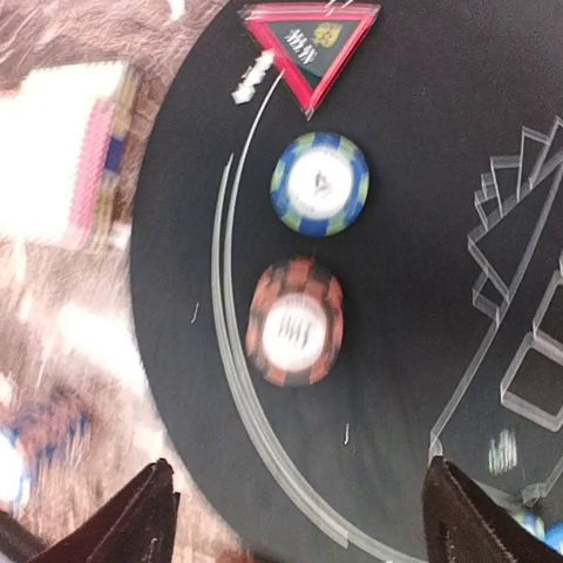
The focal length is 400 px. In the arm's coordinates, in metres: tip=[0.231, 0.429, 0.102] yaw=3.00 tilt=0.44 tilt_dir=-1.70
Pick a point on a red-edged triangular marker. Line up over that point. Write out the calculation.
Red-edged triangular marker: at (313, 38)
Going straight down, the gripper lands at: (302, 393)
Gap right in the image ~ 0.007 m
Gap up in the image ~ 0.172 m
Image right, in the arm's axes = (cos(yaw), sin(yaw)) = (cos(3.00), sin(3.00)) = (-0.990, 0.141)
Image up, in the arm's axes = (-sin(yaw), cos(yaw)) = (-0.141, -0.990)
Move = gap right * image right + gap up * image up = 0.007 * (-0.990, 0.141) + 0.172 * (-0.141, -0.990) = (-0.031, -0.169) m
Goal = tip + move = (0.231, 0.429) + (-0.031, -0.169) = (0.200, 0.260) m
Length of the move = sqrt((-0.031)**2 + (-0.169)**2) = 0.172 m
Lined up before the move (within 0.02 m)? 0.172 >= 0.02, so no
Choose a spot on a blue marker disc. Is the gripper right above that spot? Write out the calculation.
Blue marker disc: at (321, 175)
Going straight down, the gripper lands at: (302, 393)
Gap right in the image ~ 0.010 m
Gap up in the image ~ 0.096 m
Image right, in the arm's axes = (cos(yaw), sin(yaw)) = (cos(3.00), sin(3.00)) = (-0.990, 0.141)
Image up, in the arm's axes = (-sin(yaw), cos(yaw)) = (-0.141, -0.990)
Move = gap right * image right + gap up * image up = 0.010 * (-0.990, 0.141) + 0.096 * (-0.141, -0.990) = (-0.023, -0.094) m
Goal = tip + move = (0.231, 0.429) + (-0.023, -0.094) = (0.208, 0.335) m
Length of the move = sqrt((-0.023)**2 + (-0.094)**2) = 0.097 m
Lined up (within 0.02 m)? 0.097 >= 0.02, so no
